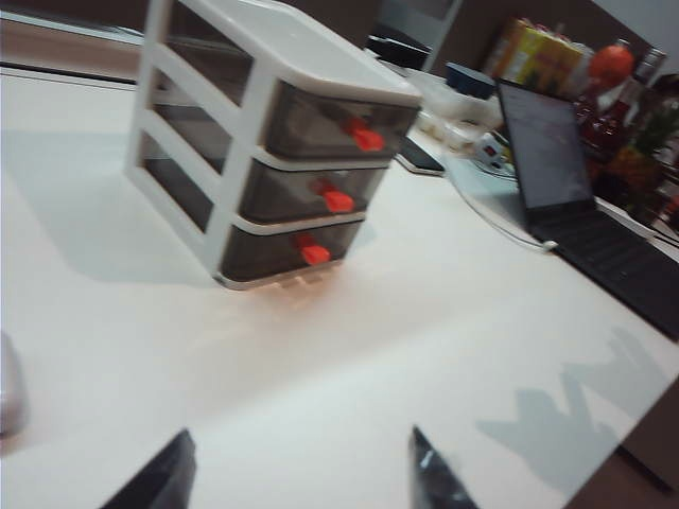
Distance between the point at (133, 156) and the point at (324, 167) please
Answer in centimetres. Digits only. 17.1
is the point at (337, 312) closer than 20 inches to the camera yes
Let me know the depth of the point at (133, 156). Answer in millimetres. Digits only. 382
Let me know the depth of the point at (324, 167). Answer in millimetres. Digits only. 312
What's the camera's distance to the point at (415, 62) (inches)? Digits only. 57.1
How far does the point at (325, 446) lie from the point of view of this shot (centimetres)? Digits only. 26.6
